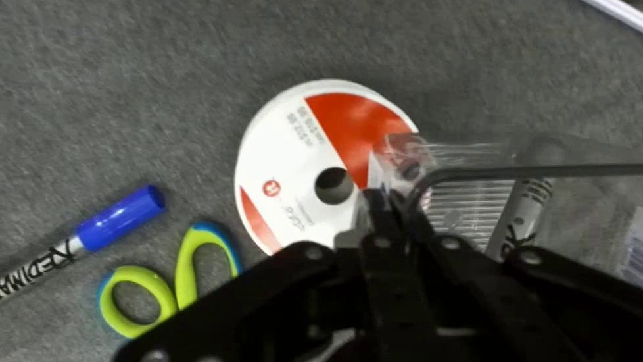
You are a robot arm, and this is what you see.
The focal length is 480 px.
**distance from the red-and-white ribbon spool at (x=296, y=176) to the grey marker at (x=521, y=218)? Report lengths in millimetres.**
Roughly 106 mm in a straight line.

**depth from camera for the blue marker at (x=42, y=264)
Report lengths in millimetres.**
I'd say 256 mm.

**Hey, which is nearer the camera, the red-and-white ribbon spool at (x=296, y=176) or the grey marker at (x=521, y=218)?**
It looks like the grey marker is nearer.

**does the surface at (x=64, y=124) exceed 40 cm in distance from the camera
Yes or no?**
No.

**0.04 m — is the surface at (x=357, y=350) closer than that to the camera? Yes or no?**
No.

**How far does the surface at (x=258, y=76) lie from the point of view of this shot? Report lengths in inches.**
Its depth is about 9.9 in.

